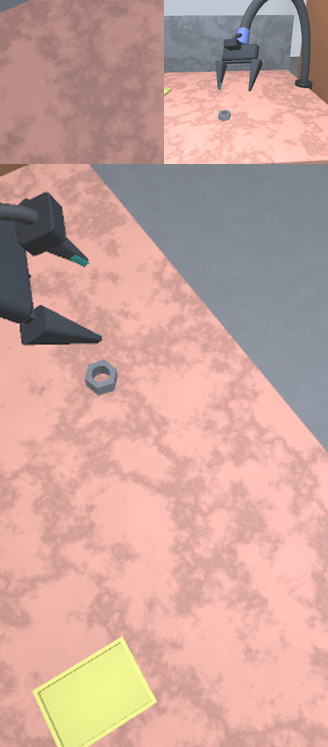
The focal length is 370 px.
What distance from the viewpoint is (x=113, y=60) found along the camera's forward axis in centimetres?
27.1

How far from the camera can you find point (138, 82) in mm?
261

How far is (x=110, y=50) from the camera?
27.5 cm

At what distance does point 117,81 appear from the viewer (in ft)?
0.86

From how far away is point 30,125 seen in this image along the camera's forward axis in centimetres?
25.6

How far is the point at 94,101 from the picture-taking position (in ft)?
0.85

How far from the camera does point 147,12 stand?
285 millimetres
